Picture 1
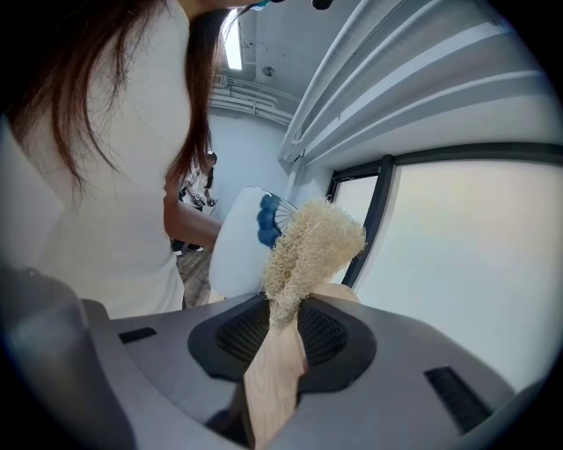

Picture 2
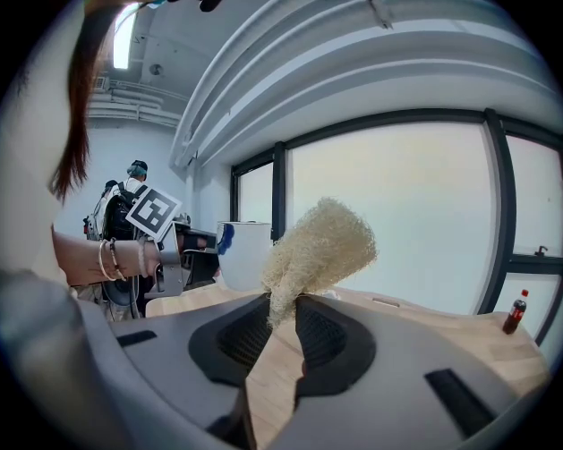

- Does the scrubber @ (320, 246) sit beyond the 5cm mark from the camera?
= yes
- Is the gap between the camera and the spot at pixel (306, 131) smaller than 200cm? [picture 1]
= yes
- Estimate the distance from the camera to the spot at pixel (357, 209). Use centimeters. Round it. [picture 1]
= 128
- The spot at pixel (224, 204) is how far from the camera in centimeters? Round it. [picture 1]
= 247
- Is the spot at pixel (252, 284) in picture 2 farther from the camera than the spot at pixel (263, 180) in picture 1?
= no
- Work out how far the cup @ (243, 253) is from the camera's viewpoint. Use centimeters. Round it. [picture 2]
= 16
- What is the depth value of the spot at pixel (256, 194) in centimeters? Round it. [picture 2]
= 156
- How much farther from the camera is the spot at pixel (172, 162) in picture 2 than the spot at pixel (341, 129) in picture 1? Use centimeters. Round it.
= 74
